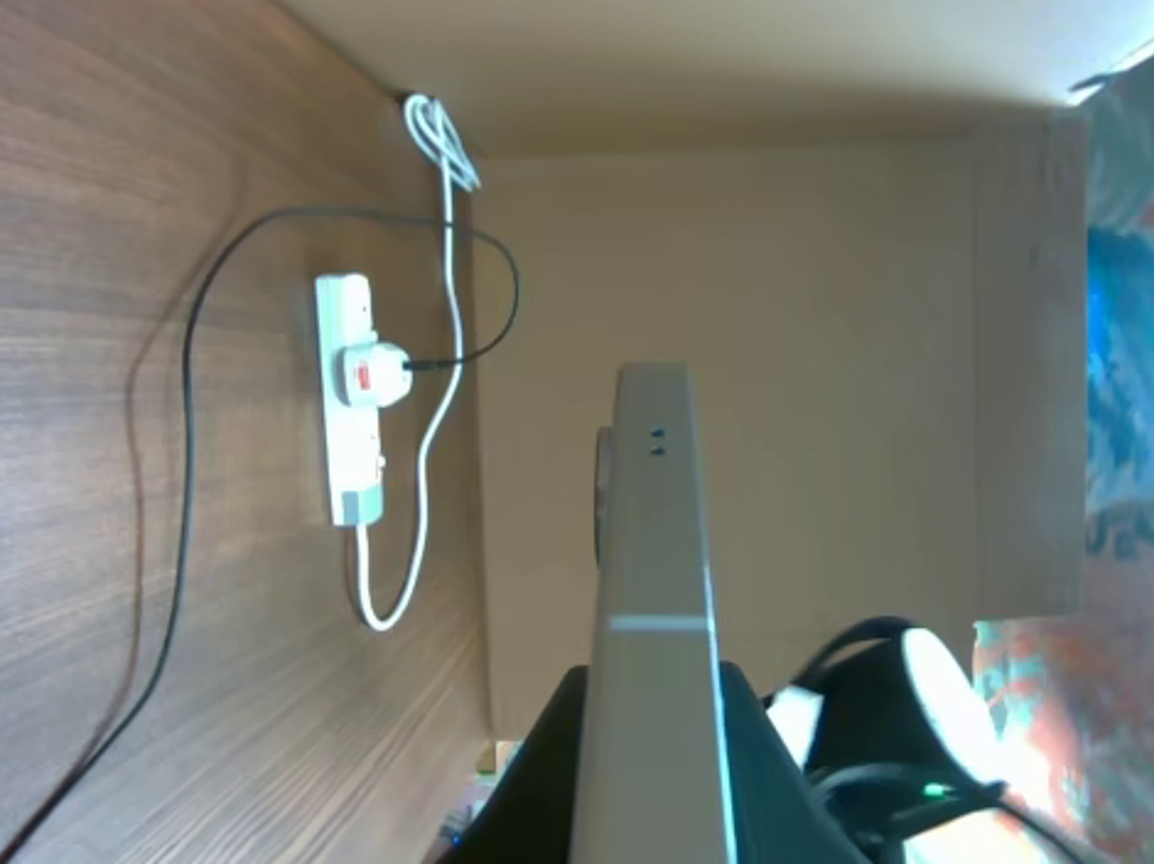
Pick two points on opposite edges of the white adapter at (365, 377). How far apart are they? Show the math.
Real size: about 20.3 cm
Edges: (359, 275), (375, 520)
Size in pixels = sqrt((375 - 359)^2 + (520 - 275)^2) = 246 px
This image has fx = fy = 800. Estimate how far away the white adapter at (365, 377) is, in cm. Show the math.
Depth = focal length * real size / size in pixels = 800 * 20.3 / 246 = 66.0 cm
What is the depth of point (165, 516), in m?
0.45
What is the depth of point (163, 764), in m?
0.44
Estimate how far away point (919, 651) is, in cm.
27.3
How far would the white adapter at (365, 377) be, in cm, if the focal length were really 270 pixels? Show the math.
Depth = focal length * real size / size in pixels = 270 * 20.3 / 246 = 22.3 cm
